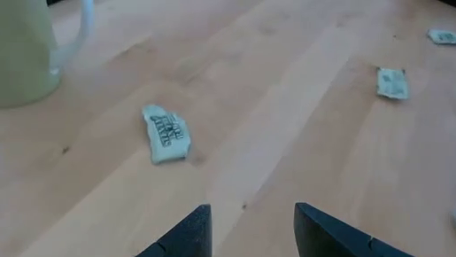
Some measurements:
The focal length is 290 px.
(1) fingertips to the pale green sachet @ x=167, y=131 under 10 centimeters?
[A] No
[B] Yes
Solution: A
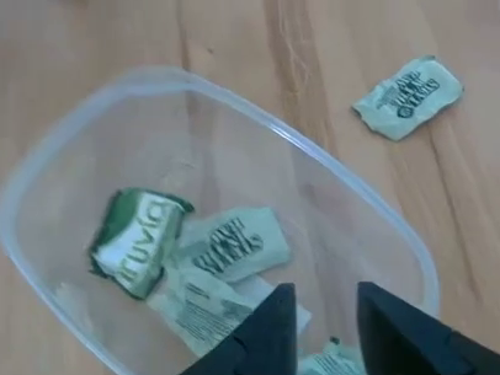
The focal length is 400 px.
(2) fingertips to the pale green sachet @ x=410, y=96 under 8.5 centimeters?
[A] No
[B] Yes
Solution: A
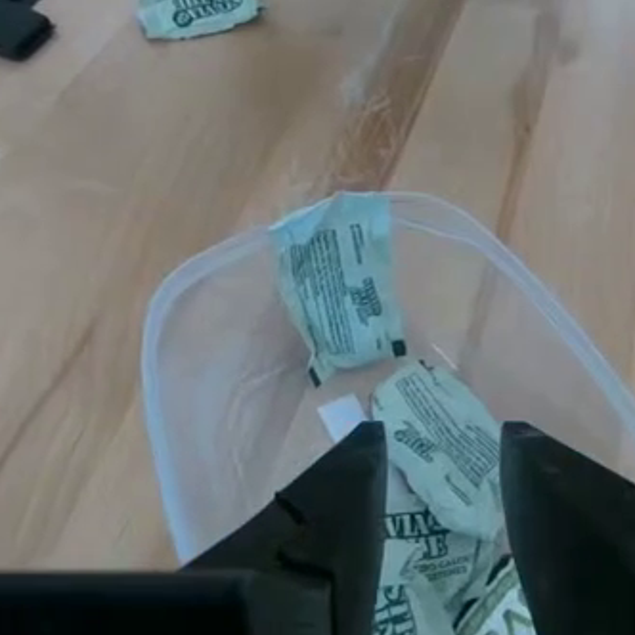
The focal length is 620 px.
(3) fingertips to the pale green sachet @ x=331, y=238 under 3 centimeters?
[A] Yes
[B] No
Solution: B
